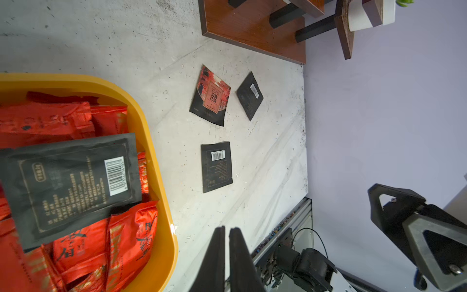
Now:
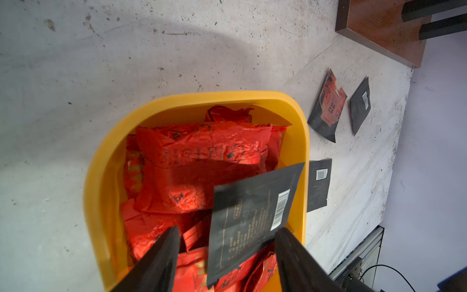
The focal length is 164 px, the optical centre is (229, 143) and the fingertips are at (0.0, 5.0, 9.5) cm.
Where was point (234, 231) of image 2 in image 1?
[47, 194]
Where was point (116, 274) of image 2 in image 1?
out of view
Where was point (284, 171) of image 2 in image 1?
[104, 139]
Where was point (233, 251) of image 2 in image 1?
[54, 215]
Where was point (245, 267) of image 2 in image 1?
[95, 235]
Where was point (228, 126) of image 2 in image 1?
[22, 104]
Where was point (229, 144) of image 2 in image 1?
[21, 118]
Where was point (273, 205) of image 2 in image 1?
[101, 170]
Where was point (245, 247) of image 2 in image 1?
[73, 211]
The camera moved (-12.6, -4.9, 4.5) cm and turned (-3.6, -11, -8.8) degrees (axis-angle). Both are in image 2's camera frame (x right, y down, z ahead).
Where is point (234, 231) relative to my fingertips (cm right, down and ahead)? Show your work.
Same point in image 1: (47, 194)
Lens distortion: small
With the camera's turn undone = (47, 194) rotated by (3.6, 11, 8.8) degrees = (103, 154)
Parallax in x = 103 - 234 = -131 px
Pixels from centre = 103 - 229 = -126 px
Depth = (focal length * move right - pixels from centre * move ahead) / parallax = (164 * (-12.6) - (-126) * 4.5) / (-131) = (-2066.4 - (-567)) / (-131) = -1499.4 / (-131) = 11.4 cm
Right of the camera ≈ 0.4 cm
Down from the camera ≈ 5.7 cm
Offset = (right, down, depth) - fingertips = (0.4, 5.7, 11.4) - (0.0, 5.0, 9.5) = (0.4, 0.7, 1.9) cm
Would the fingertips close on that exact spot? maybe
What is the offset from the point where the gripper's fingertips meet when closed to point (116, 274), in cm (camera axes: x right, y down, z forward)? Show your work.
Same point in image 1: out of view, so can't triangulate
Depth by eye ≈ 8.4 cm
Right of the camera ≈ -5.9 cm
Down from the camera ≈ 6.3 cm
Offset = (right, down, depth) - fingertips = (-5.9, 6.3, 8.4) - (0.0, 5.0, 9.5) = (-5.9, 1.3, -1.1) cm
Would the fingertips close on that exact spot? no
